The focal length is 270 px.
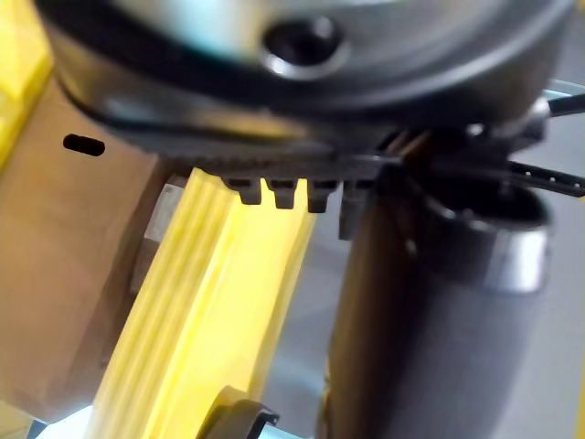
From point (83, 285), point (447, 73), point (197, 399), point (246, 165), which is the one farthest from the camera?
point (83, 285)

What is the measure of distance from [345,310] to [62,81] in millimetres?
77

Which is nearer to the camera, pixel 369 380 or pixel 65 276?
pixel 369 380

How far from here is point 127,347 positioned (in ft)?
0.651

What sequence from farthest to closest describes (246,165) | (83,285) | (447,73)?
(83,285) → (246,165) → (447,73)

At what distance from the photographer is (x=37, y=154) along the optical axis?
1.405 ft

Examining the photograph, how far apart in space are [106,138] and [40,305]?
27.1 centimetres

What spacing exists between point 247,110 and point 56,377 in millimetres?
546

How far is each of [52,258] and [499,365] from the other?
0.553 metres

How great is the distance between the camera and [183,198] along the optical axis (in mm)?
204

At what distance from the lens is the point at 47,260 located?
1.351 feet

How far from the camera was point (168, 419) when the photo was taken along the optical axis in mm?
191

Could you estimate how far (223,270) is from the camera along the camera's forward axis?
0.205 metres

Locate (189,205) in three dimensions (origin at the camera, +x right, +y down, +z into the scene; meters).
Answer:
(-0.085, -0.022, 0.202)

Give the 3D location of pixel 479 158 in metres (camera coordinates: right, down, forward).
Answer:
(0.035, -0.015, 0.054)

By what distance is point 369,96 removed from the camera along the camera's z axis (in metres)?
0.049

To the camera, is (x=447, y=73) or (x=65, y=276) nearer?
(x=447, y=73)

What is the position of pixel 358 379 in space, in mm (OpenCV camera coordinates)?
(12, 33, 62)

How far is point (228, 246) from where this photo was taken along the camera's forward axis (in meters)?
0.201

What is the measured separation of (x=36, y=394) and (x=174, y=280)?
16.43 inches

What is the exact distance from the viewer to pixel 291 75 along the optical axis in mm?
49

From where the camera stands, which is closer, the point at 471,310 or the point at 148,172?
the point at 471,310

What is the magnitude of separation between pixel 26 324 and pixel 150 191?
27.3cm
